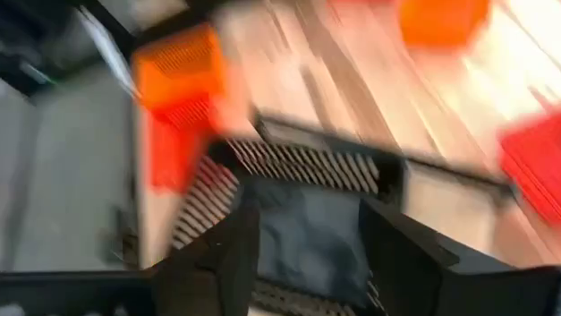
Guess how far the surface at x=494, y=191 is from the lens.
33.8cm

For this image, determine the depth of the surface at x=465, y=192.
34.6cm

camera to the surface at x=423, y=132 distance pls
39.0cm

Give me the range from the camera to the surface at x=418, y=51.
44.1cm

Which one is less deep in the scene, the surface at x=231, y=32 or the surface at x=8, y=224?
the surface at x=231, y=32

